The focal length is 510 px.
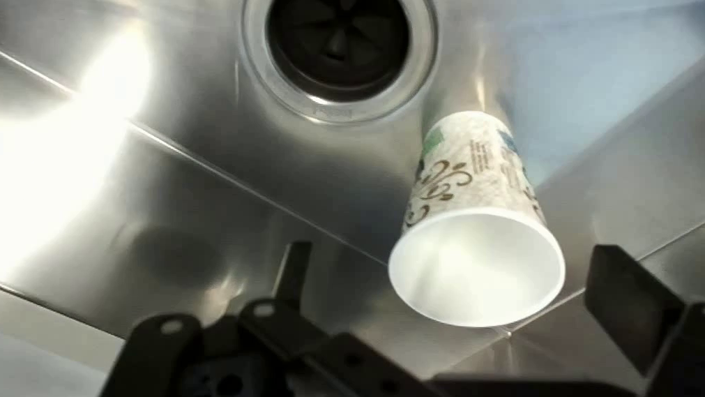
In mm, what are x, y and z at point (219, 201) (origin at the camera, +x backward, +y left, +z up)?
(-387, 101, -3)

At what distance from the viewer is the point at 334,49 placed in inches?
13.04

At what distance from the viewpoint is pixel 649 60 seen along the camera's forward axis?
303 millimetres

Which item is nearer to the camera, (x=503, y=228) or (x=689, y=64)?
(x=503, y=228)

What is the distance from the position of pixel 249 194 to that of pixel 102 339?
161 mm

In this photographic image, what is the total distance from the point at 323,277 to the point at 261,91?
6.01 inches

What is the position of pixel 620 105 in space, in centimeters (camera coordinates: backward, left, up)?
(-32.3, -16.9, 5.9)

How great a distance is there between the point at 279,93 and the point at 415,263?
0.15m

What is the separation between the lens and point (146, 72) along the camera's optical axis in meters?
0.34

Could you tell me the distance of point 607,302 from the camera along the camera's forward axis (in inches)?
5.80

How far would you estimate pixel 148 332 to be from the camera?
10.5 cm

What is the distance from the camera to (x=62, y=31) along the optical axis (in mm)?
325

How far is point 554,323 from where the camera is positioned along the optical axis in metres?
0.44

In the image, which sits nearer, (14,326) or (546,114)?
(14,326)

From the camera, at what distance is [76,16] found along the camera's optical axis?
1.044ft

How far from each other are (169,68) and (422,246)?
20.5 cm

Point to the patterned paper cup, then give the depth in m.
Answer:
(471, 185), 0.257 m

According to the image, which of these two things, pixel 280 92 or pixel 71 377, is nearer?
pixel 71 377

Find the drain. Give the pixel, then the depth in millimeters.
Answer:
[339, 31], 324 millimeters
